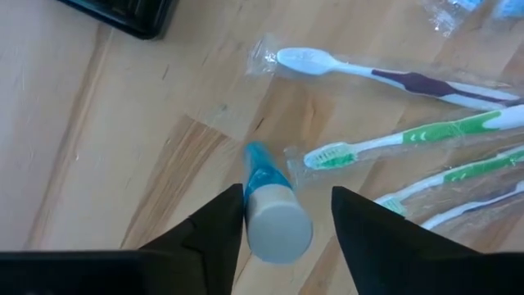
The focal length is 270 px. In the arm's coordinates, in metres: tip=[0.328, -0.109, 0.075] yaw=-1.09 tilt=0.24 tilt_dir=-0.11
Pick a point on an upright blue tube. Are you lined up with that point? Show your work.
Upright blue tube: at (270, 211)
Spot straight below the gripper: (288, 196)
Offset right in the image ~ -0.011 m
Offset up in the image ~ 0.001 m
Image right, in the arm's axes = (cos(yaw), sin(yaw)) = (cos(-1.09), sin(-1.09)) = (0.462, -0.887)
Image up, in the arm's axes = (-sin(yaw), cos(yaw)) = (0.887, 0.462)
Move = offset right * image right + offset up * image up = -0.011 * (0.462, -0.887) + 0.001 * (0.887, 0.462) = (-0.004, 0.010) m
New position = tip + move = (0.328, -0.109) + (-0.004, 0.010) = (0.324, -0.099) m
Length of the move = sqrt((-0.004)**2 + 0.010**2) = 0.011 m
Lined up (within 0.02 m)? 0.011 < 0.02, so yes
